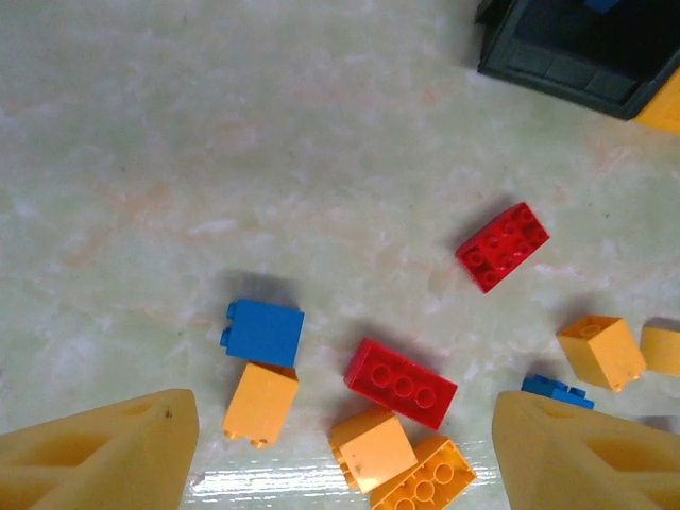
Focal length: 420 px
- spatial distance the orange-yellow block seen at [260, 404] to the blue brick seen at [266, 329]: 4.1 cm
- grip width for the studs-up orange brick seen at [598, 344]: 4.4 cm
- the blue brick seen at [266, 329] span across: 3.9 cm
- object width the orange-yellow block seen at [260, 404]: 3.2 cm
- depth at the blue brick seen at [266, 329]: 23.7 cm
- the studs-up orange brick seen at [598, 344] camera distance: 27.4 cm
